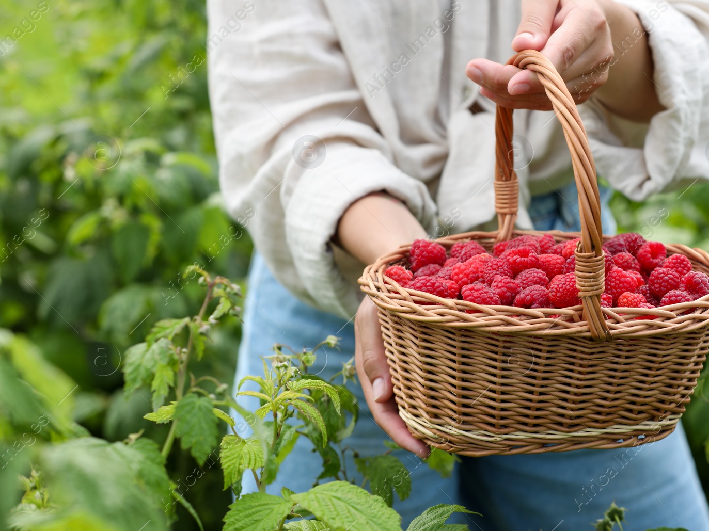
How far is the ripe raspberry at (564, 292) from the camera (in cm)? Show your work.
Opposite edges: (559, 274), (566, 306)
Actual size ~ 1.9 cm
Apparent size = sqrt((566 - 559)**2 + (306 - 274)**2) = 33 px
Focal length ~ 2730 px
Distance from the camera = focal length * actual size / apparent size = 2730 * 1.9 / 33 = 157.2 cm
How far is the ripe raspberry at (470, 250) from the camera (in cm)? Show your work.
Opposite edges: (450, 256), (480, 244)
Actual size ~ 1.9 cm
Apparent size = sqrt((480 - 450)**2 + (256 - 244)**2) = 32 px
Distance from the camera = focal length * actual size / apparent size = 2730 * 1.9 / 32 = 162.1 cm
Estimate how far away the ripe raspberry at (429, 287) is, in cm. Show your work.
Opposite edges: (408, 284), (446, 295)
Actual size ~ 2.3 cm
Apparent size = sqrt((446 - 408)**2 + (295 - 284)**2) = 40 px
Distance from the camera = focal length * actual size / apparent size = 2730 * 2.3 / 40 = 157.0 cm
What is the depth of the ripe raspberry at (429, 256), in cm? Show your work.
Opposite edges: (407, 258), (446, 258)
Actual size ~ 2.3 cm
Apparent size = 446 - 407 = 39 px
Distance from the camera = focal length * actual size / apparent size = 2730 * 2.3 / 39 = 161.0 cm
